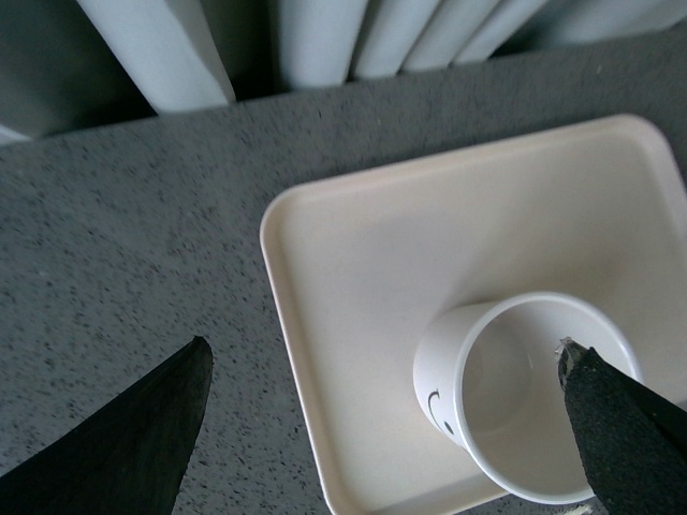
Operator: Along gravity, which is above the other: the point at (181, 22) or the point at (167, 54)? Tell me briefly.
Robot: It's the point at (181, 22).
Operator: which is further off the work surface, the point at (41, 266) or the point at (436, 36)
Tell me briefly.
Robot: The point at (436, 36) is higher.
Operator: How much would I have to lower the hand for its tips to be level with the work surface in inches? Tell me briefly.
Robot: The drop is 7 inches.
